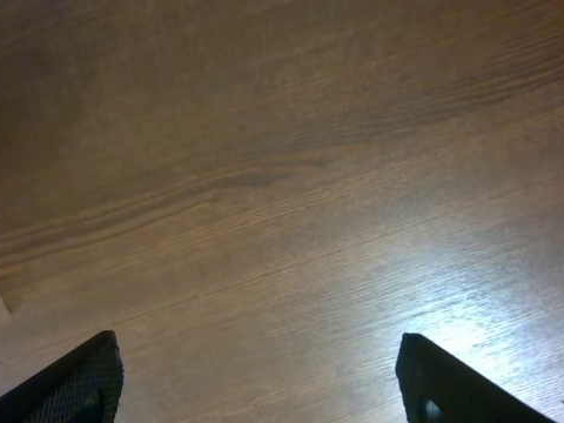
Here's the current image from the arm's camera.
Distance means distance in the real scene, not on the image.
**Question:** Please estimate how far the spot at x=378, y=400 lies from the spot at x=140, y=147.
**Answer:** The estimated distance from the spot at x=140, y=147 to the spot at x=378, y=400 is 0.301 m.

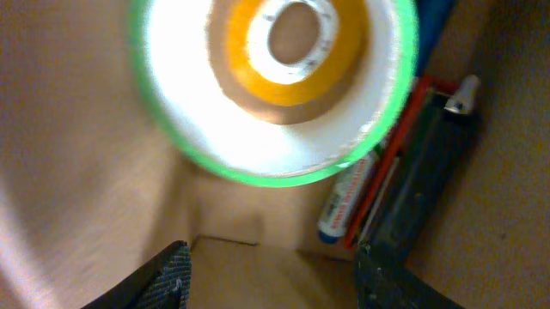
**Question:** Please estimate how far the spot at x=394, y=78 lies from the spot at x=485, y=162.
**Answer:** The estimated distance from the spot at x=485, y=162 to the spot at x=394, y=78 is 0.058 m.

